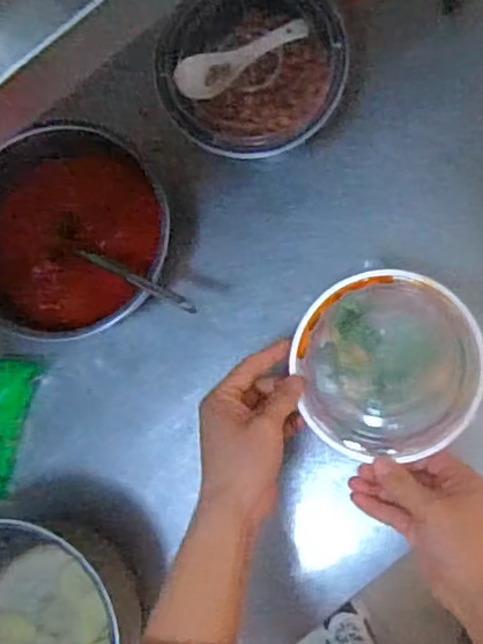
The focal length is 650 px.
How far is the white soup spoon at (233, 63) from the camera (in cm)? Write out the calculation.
Edges: (173, 81), (308, 34)
Physical size across the line of sight ≈ 13.4 cm
Size in the image = √((308 - 173)² + (81 - 34)²) = 143 px
Depth = focal length × physical size / size in the image = 650 × 13.4 / 143 = 60.9 cm
